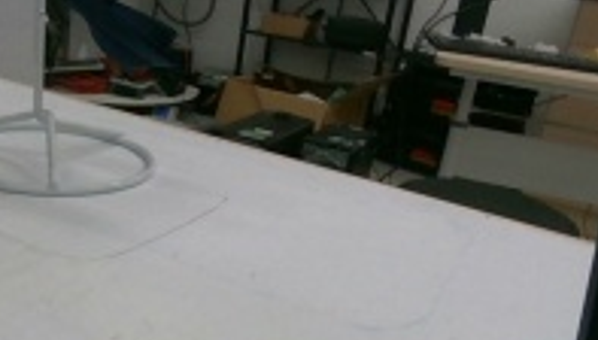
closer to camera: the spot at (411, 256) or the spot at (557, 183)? spot at (411, 256)
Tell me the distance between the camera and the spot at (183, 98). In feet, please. 10.7
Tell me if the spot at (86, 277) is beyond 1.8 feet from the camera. No
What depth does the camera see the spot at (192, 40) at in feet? 12.3
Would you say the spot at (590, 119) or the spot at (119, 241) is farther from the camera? spot at (590, 119)
